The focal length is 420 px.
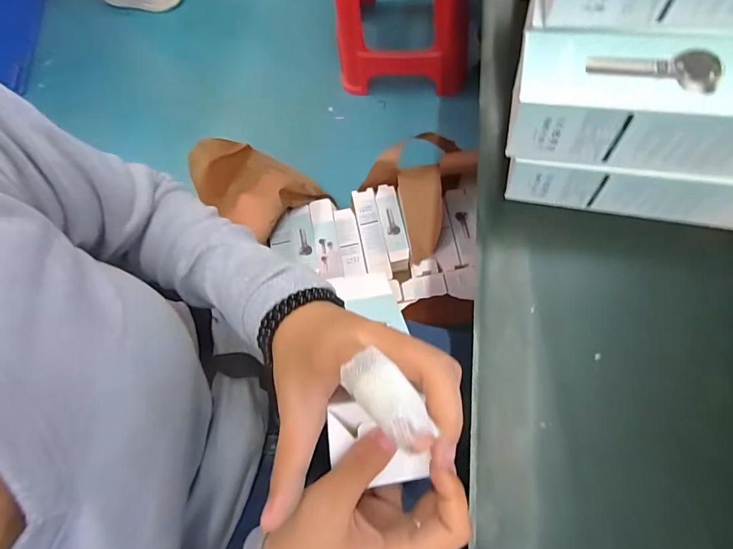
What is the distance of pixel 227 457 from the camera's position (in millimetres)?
377

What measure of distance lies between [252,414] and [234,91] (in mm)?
1952

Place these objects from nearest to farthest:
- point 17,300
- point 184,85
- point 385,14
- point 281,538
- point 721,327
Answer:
point 17,300, point 281,538, point 721,327, point 385,14, point 184,85

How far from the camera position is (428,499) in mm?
248

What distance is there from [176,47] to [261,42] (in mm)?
357

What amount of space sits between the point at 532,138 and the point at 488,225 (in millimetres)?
105

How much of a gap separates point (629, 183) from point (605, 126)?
6.9 cm

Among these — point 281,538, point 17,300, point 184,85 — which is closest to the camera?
point 17,300

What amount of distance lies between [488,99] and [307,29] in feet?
5.502

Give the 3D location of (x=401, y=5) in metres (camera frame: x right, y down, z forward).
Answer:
(0.127, -0.941, 1.467)

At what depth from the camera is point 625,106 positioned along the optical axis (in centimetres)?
24.3

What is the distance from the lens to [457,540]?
0.697 ft

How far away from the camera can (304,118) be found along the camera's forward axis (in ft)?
6.755

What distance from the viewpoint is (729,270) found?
319 mm

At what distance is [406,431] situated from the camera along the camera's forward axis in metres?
0.145

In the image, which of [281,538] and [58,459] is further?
[281,538]

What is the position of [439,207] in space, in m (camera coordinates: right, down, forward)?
(0.195, -0.173, 1.081)

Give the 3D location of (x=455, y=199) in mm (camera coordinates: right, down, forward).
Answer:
(245, -201, 1119)

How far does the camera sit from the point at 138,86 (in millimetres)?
1954

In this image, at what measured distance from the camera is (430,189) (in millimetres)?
1084

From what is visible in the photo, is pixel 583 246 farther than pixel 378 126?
No

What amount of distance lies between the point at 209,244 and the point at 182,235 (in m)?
0.026
